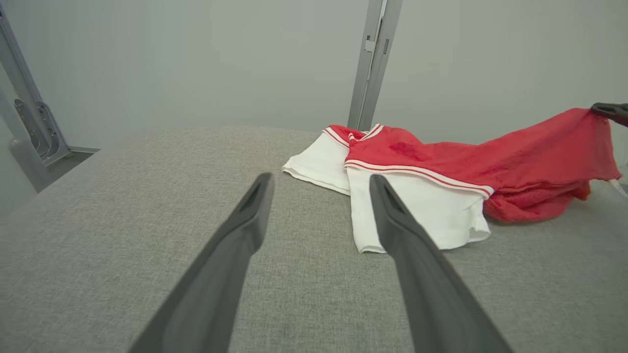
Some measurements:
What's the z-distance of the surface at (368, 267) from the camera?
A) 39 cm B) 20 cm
B

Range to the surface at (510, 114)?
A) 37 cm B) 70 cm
B

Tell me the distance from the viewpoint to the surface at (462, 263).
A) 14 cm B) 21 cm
B

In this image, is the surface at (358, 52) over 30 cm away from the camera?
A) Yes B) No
A

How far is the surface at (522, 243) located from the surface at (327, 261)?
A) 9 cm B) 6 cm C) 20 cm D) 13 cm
C

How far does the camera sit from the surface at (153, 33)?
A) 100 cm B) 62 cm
B

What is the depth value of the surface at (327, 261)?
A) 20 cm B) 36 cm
A

